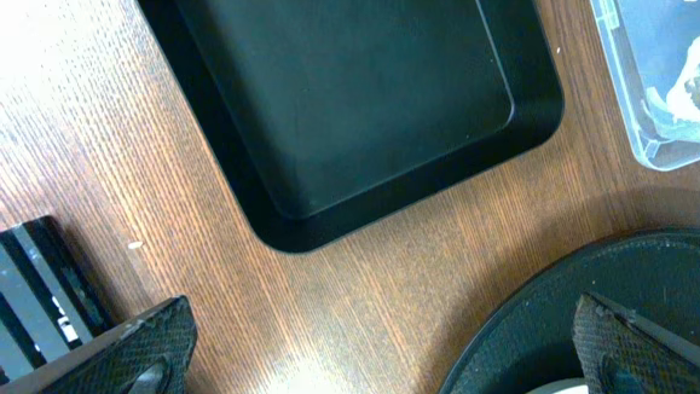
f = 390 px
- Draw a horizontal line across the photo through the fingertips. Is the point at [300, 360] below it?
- yes
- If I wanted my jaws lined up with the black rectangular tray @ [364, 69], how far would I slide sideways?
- left: 15 millimeters
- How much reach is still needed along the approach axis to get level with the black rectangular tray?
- roughly 174 millimeters
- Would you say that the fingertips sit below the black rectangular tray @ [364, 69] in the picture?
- yes
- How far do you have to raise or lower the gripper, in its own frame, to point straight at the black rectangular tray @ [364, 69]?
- up: 26 millimeters
